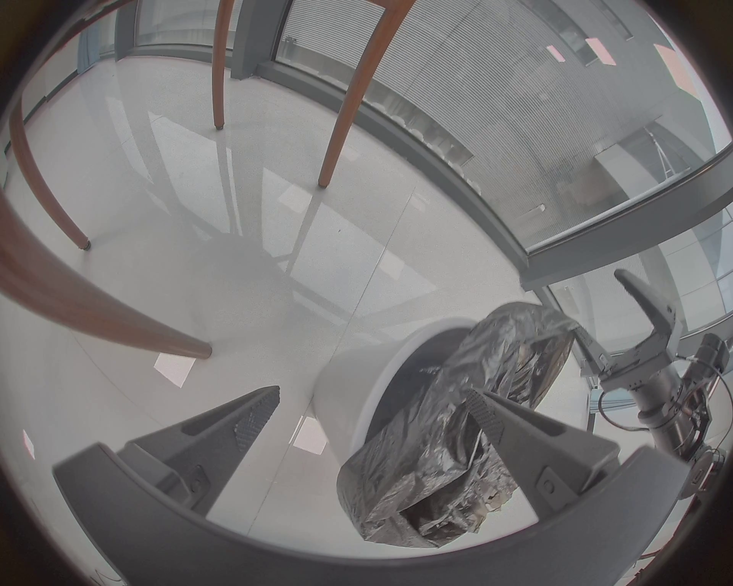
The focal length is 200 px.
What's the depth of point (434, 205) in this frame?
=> ~61.4 cm.
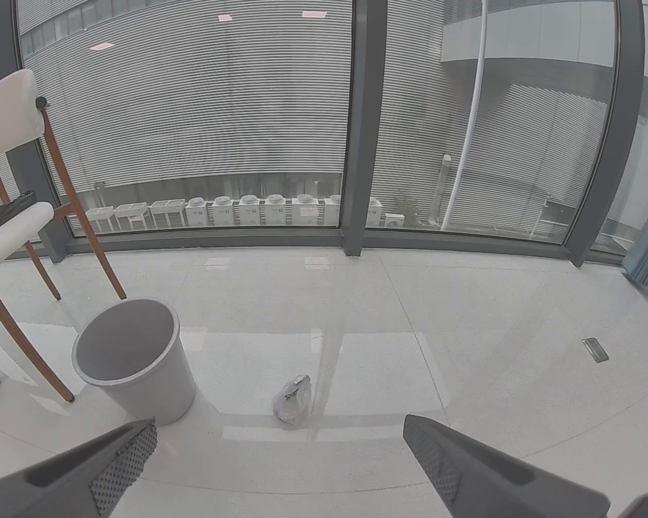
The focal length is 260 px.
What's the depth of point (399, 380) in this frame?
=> ~65.2 cm.
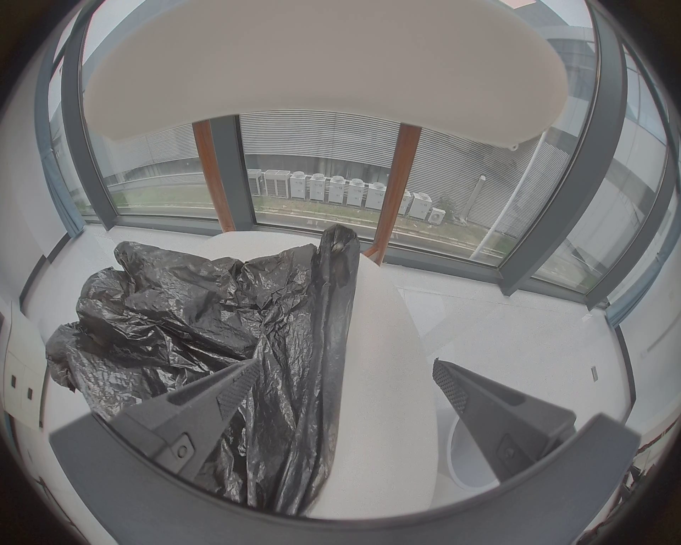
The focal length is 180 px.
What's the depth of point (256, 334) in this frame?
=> ~14.2 cm.
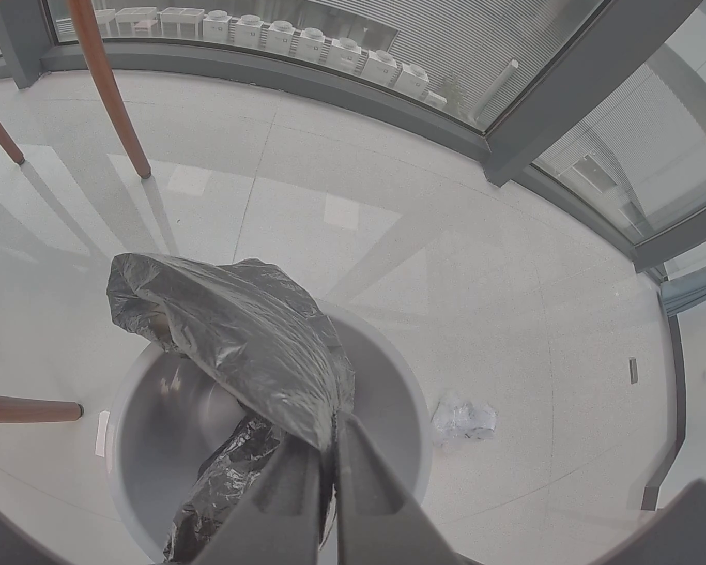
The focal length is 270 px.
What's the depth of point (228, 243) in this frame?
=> ~41.8 cm.
